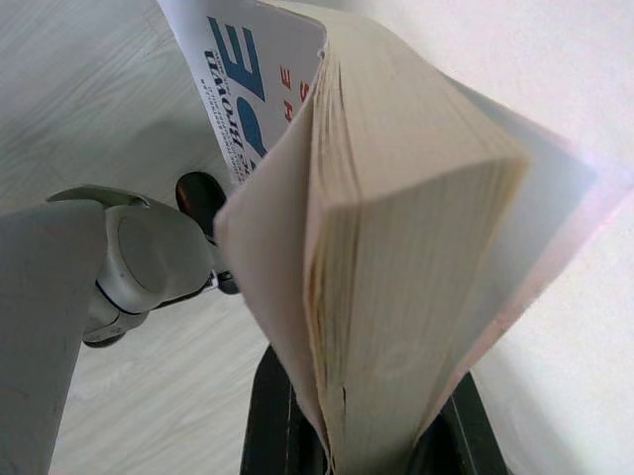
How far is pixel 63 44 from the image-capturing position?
0.562m

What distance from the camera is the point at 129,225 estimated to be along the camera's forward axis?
282 millimetres

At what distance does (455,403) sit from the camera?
6.7 centimetres

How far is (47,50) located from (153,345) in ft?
1.537

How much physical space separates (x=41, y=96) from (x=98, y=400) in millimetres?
494

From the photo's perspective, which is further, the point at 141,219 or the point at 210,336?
the point at 210,336

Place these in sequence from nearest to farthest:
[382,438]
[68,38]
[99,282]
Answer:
[382,438] < [99,282] < [68,38]

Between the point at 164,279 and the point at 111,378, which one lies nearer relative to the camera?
the point at 164,279

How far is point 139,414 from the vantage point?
701mm

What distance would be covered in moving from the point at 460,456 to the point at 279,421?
0.094 ft

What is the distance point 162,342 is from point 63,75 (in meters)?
0.433

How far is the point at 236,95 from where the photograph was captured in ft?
0.608

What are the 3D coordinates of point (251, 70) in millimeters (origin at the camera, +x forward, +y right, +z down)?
(165, -27, -65)

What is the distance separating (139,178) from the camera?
601 mm

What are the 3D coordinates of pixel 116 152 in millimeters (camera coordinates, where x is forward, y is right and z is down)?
(593, -294, -113)

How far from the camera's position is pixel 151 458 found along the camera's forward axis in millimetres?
721

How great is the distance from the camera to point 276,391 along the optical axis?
6.7 cm

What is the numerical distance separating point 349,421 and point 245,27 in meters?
0.122

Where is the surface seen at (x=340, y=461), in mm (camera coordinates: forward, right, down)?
(65, 4, 37)

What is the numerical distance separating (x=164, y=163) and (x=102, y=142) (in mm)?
93

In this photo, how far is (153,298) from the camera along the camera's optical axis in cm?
31.6

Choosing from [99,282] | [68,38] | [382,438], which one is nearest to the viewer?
[382,438]

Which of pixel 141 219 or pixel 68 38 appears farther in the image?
pixel 68 38
